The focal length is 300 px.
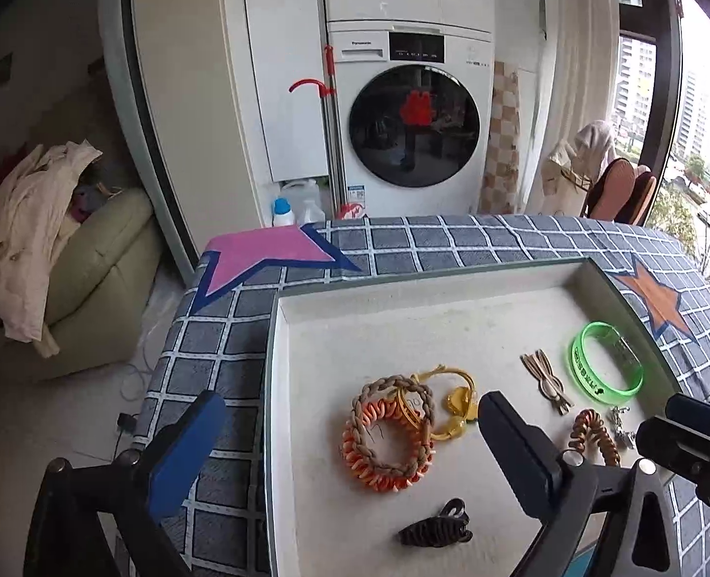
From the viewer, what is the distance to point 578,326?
0.21m

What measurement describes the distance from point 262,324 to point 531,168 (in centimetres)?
147.5

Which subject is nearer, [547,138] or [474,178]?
[547,138]

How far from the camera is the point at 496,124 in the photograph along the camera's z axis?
1030mm

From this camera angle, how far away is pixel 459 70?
0.83m

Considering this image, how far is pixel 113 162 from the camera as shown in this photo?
0.71 metres

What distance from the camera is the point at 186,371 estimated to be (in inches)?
8.19

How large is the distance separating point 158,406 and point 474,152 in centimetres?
124.9

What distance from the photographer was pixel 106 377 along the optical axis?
0.79 m

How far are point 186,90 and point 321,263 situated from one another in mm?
708

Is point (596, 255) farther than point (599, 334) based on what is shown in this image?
Yes

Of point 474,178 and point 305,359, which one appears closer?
point 305,359

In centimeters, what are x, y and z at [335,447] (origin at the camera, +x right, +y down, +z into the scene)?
(-1.1, 9.4, 16.2)

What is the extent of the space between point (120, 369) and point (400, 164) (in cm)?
128.9

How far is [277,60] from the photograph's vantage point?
80.3 centimetres

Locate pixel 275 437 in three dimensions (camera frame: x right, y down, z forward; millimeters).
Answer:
(-43, 79, 145)

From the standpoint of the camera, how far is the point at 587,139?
65.0cm

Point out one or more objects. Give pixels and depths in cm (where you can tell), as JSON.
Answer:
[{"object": "yellow hair tie", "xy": [452, 402]}, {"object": "washing machine", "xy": [412, 121], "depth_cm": 96.8}, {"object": "white tray", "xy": [299, 343], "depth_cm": 22.1}]
